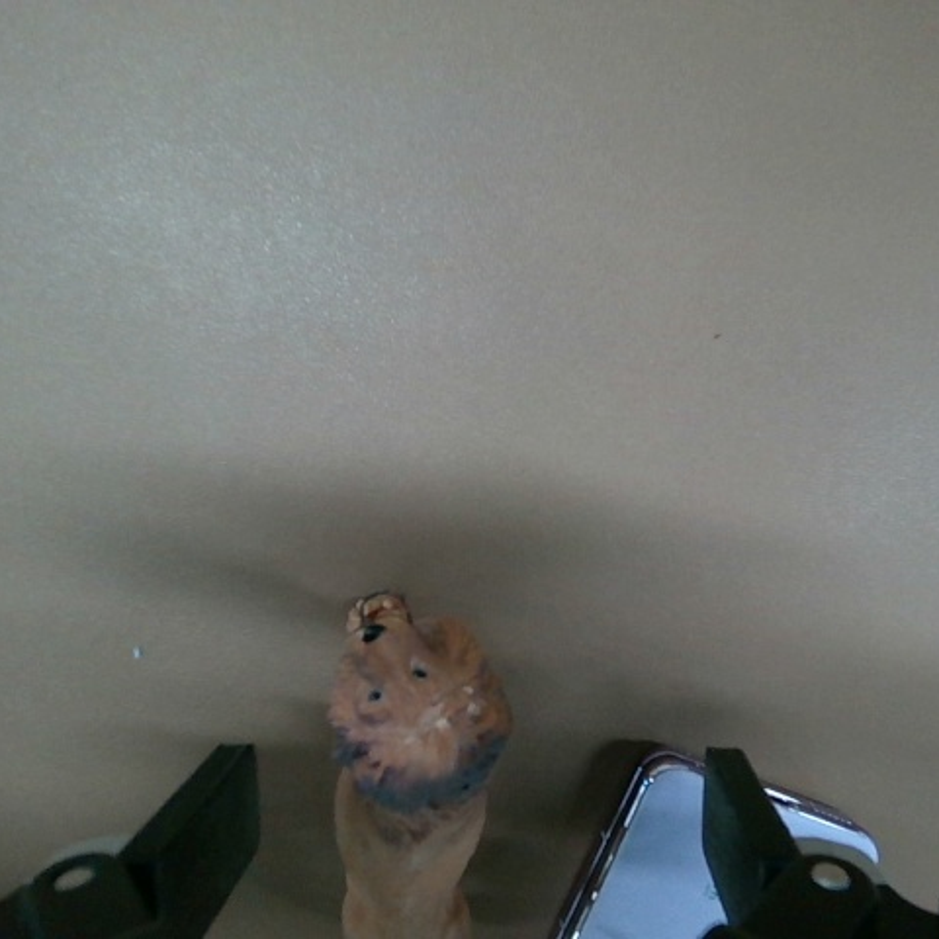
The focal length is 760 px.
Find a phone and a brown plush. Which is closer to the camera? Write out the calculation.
Phone: pixel (644, 885), depth ≈ 20.9 cm
Brown plush: pixel (417, 713), depth ≈ 13.7 cm
Depths: 13.7 < 20.9
Closer: brown plush
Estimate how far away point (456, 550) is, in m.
0.195
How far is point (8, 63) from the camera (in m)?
0.164
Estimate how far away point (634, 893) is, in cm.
20.9
